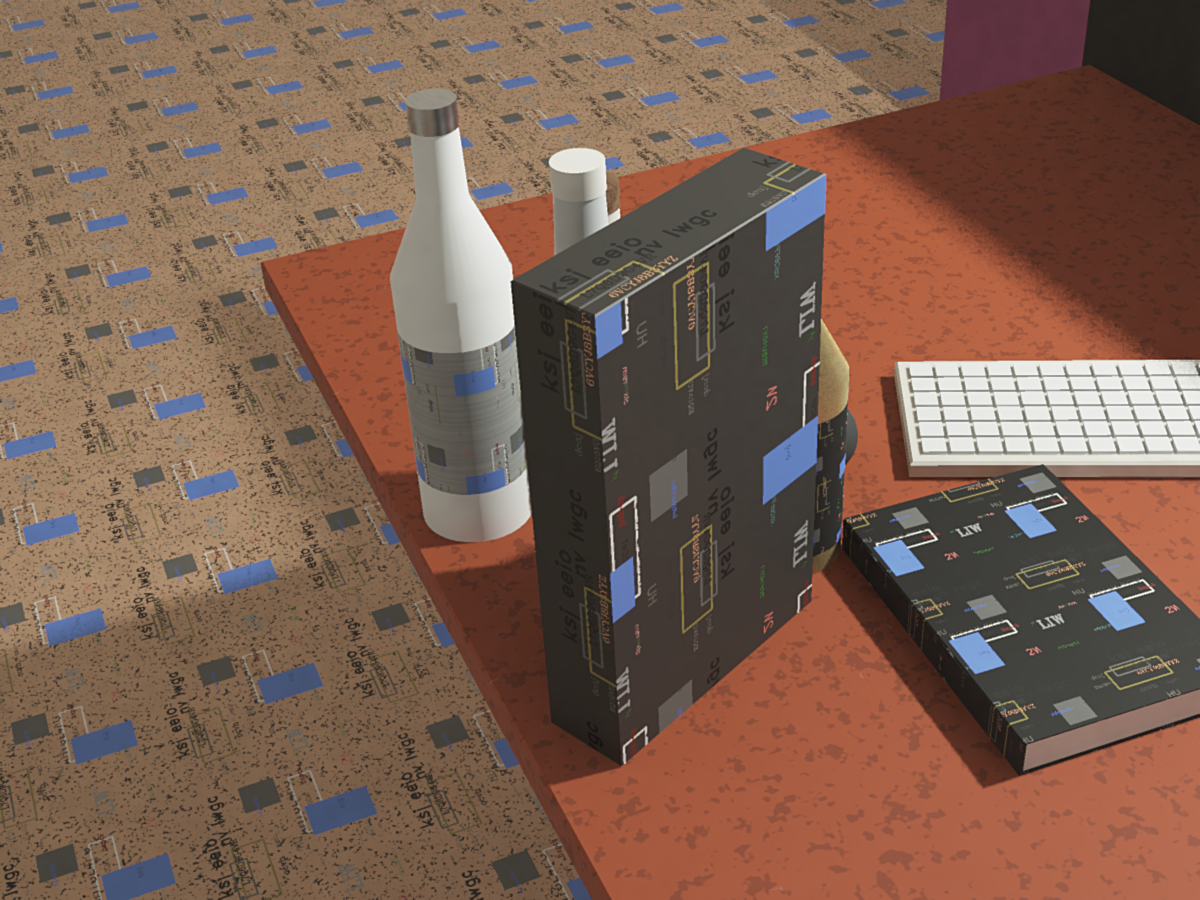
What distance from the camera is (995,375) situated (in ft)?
3.935

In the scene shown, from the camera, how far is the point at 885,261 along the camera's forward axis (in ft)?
4.518

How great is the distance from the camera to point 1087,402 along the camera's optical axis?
1.165m

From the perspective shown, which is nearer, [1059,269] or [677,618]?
[677,618]

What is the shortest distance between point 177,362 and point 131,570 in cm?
53.6

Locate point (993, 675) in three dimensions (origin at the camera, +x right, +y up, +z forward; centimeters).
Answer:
(22.5, -12.9, 93.5)

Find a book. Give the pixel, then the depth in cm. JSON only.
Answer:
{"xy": [1033, 615], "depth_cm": 97.5}

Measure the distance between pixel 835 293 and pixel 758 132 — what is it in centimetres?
202.1

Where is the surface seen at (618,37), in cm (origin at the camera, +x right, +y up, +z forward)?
(4.2, 94.2, 373.6)

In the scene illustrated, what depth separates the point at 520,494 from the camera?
1.096 metres

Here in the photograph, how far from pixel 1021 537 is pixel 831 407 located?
0.523 ft

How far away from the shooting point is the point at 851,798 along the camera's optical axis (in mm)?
898

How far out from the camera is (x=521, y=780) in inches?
74.86

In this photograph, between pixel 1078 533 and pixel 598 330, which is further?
pixel 1078 533

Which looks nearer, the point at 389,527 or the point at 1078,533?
the point at 1078,533

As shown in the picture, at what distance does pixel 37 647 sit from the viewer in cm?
213.2

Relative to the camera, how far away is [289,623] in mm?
2146

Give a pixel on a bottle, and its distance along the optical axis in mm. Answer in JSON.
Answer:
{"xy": [458, 342], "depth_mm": 1006}

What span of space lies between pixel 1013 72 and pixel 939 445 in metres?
1.986
